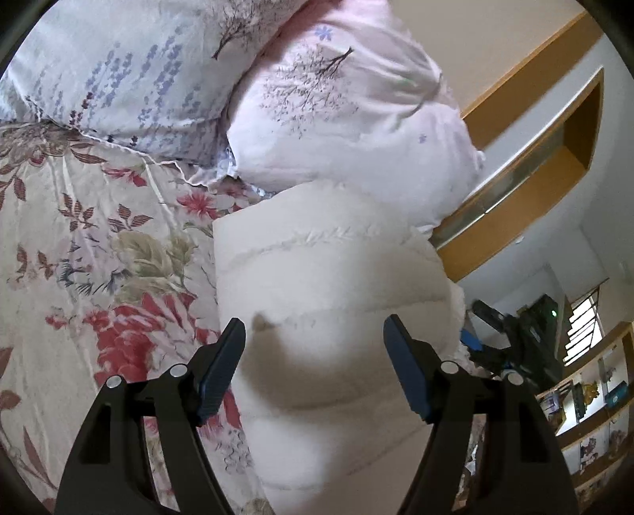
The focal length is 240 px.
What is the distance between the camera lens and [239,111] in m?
0.235

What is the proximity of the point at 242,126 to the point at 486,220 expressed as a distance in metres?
1.793

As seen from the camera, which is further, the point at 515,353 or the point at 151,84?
the point at 515,353

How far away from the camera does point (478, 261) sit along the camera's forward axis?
1478 mm

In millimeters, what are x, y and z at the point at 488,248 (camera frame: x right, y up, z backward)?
(1233, 61, -1427)

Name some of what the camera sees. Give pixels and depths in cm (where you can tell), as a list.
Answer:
- floral bedsheet (99,238)
- wood-framed panel (527,159)
- pink pillow (349,111): 26.2 cm
- lavender-print pillow (119,71)

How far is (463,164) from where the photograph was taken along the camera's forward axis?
0.392 meters

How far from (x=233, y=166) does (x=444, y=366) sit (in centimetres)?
28.3

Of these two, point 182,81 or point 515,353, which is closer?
point 182,81

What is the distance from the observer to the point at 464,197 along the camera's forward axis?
0.477 metres

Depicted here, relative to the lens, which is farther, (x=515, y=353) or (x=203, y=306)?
(x=515, y=353)

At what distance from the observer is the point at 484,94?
0.383 m

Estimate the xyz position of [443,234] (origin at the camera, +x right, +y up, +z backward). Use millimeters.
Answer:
(946, 169, -1625)

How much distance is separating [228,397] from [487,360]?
332 millimetres

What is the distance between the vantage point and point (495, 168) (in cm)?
62.2

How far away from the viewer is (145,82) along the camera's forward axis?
0.146 meters

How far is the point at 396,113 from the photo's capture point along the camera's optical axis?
294 millimetres

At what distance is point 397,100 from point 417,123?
0.183ft
